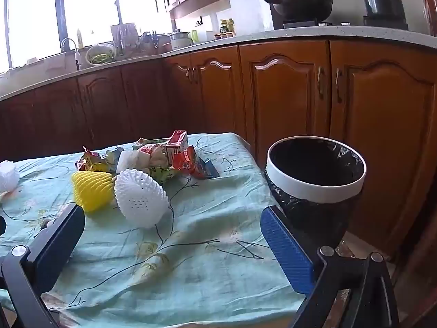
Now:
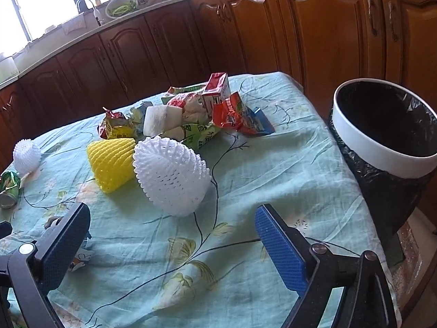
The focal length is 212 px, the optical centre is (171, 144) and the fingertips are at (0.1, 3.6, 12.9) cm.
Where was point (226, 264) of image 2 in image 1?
[180, 257]
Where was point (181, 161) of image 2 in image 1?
[149, 188]
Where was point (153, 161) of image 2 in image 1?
[130, 187]
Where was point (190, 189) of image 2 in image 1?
[154, 209]
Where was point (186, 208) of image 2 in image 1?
[150, 222]
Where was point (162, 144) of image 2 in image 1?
[137, 175]
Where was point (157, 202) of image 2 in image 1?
[129, 217]
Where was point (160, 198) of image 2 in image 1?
[132, 214]
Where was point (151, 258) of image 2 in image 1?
[124, 255]
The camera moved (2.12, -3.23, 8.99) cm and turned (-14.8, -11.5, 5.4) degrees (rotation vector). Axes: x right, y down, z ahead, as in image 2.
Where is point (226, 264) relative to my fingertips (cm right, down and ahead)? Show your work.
In image 1: (180, 257)
Lens distortion: significant, but it mostly cancels in the depth
Corrected for the turn = (180, 257) rotated by (14.8, 11.5, -5.4) degrees = (228, 193)
Parallax in y = 193 - 264 = -71 px
Pixels from centre = 193 - 144 = 49 px
Depth = (focal length * move down - pixels from centre * move ahead) / parallax = (212 * (-3.23) - 49 * 8.99) / (-71) = (-684.76 - 440.51) / (-71) = -1125.27 / (-71) = 15.8 cm
Right of the camera: about 4.9 cm
Down from the camera: about 10.3 cm
Offset = (right, down, depth) - fingertips = (4.9, 10.3, 15.8) - (0.1, 3.6, 12.9) = (4.8, 6.7, 2.9) cm
Is that point where the fingertips would close? no
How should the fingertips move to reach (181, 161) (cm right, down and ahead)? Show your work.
In image 1: (149, 188)
Lens distortion: small
Corrected for the turn = (149, 188) rotated by (14.8, 11.5, -5.4) degrees = (193, 132)
Parallax in y = 132 - 161 = -29 px
Pixels from centre = 132 - 144 = -12 px
Depth = (focal length * move down - pixels from centre * move ahead) / parallax = (212 * (-3.23) - (-12) * 8.99) / (-29) = (-684.76 - (-107.88)) / (-29) = -576.88 / (-29) = 19.9 cm
Right of the camera = (x - centre x) * depth / focal length = (181 - 171) * 19.9 / 212 = 0.9 cm
Down from the camera = (y - centre y) * depth / focal length = (161 - 144) * 19.9 / 212 = 1.6 cm
Offset = (right, down, depth) - fingertips = (0.9, 1.6, 19.9) - (0.1, 3.6, 12.9) = (0.8, -2.0, 7.0) cm
Is that point where the fingertips would close? no
